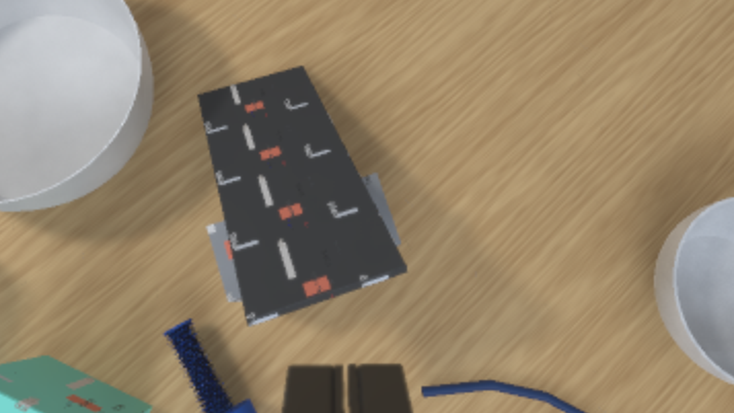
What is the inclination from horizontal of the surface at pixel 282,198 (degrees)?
39 deg
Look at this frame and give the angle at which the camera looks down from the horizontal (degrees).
79 deg
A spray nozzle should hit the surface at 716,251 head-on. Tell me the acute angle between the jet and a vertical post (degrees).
0 deg
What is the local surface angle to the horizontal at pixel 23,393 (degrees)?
89 deg
